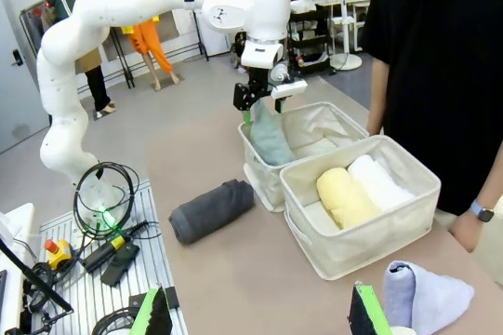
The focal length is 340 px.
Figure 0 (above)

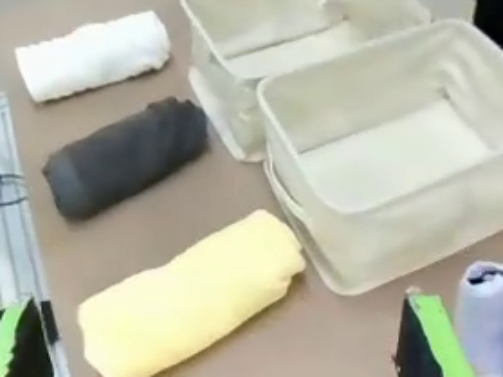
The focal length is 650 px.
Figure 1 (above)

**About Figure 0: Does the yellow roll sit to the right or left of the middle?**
Right.

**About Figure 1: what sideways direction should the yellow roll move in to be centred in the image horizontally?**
Right.

